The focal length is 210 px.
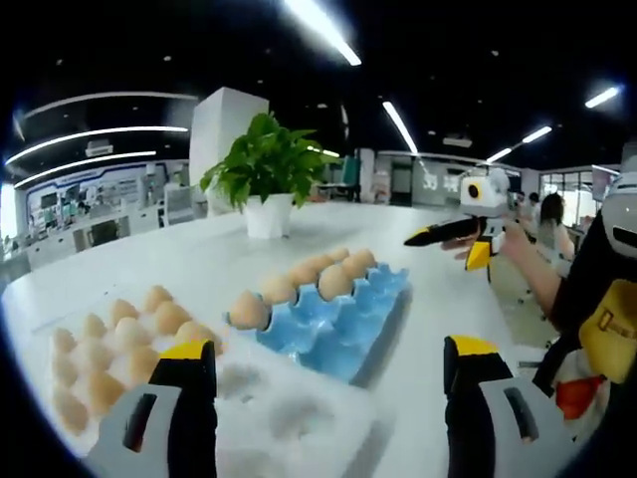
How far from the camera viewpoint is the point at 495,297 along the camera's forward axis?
0.265 meters

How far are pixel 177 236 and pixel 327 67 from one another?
3.229 meters

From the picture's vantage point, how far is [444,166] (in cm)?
483.6

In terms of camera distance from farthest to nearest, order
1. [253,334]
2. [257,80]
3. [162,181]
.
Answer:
[162,181]
[257,80]
[253,334]

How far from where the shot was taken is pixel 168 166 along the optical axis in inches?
166.52

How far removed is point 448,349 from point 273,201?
0.552m

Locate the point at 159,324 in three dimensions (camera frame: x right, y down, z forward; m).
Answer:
(-0.160, 0.078, 0.146)

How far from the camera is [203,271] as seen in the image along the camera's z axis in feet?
1.207

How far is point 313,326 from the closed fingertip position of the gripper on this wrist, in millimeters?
65

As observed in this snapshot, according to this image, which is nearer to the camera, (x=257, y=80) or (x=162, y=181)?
(x=257, y=80)

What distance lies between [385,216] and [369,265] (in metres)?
0.817

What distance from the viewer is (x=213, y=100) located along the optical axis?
2520 millimetres

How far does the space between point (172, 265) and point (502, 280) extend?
71.4 centimetres

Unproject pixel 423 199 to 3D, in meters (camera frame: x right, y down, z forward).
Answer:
(2.694, -1.191, 5.302)

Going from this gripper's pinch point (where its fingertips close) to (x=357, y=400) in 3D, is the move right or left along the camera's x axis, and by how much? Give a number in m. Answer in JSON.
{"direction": "right", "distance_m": 0.023}

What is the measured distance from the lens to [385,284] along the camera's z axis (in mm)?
289

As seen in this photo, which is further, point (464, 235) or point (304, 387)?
point (464, 235)

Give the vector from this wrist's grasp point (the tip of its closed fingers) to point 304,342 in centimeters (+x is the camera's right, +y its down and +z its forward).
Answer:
(-1.6, 3.4, 4.2)

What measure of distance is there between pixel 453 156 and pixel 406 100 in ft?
8.037

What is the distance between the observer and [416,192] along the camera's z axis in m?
5.375

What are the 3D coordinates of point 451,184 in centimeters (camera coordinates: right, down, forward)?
(340.4, -157.5, 484.6)

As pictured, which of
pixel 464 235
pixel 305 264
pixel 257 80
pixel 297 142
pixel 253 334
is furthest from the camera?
pixel 257 80

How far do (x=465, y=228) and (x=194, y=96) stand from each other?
4.300 m

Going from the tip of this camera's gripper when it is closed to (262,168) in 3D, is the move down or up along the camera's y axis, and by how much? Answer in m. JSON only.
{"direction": "up", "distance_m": 0.229}

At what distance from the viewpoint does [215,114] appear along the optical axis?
2548 millimetres

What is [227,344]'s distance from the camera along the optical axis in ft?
0.493

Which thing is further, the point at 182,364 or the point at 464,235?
the point at 464,235
